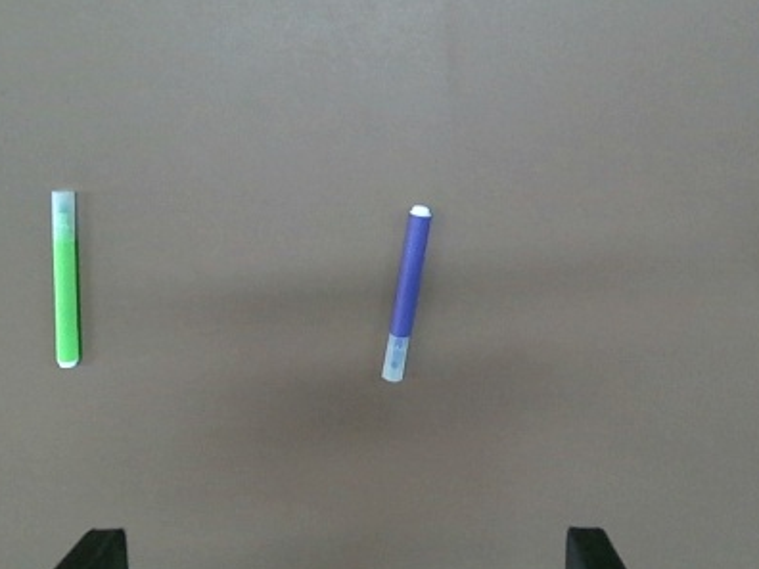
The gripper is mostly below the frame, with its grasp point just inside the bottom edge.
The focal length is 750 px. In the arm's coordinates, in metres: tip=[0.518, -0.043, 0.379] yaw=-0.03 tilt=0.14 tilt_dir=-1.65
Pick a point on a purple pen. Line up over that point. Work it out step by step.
Purple pen: at (420, 217)
Spot straight below the gripper: (383, 229)
Offset right in the picture ≈ 0.027 m
Offset up in the picture ≈ 0.009 m
Picture right, in the arm's axes = (cos(yaw), sin(yaw)) = (cos(-0.03), sin(-0.03)) = (1.000, -0.030)
Picture up, in the arm's axes = (-sin(yaw), cos(yaw)) = (0.030, 1.000)
Move = offset right · picture right + offset up · picture up = 0.027 · (1.000, -0.030) + 0.009 · (0.030, 1.000) = (0.027, 0.008) m
Target = tip + move = (0.518, -0.043) + (0.027, 0.008) = (0.545, -0.035) m
Length of the move = √(0.027² + 0.008²) = 0.028 m
Lined up to begin with (within 0.02 m)? 0.028 ≥ 0.02, so no
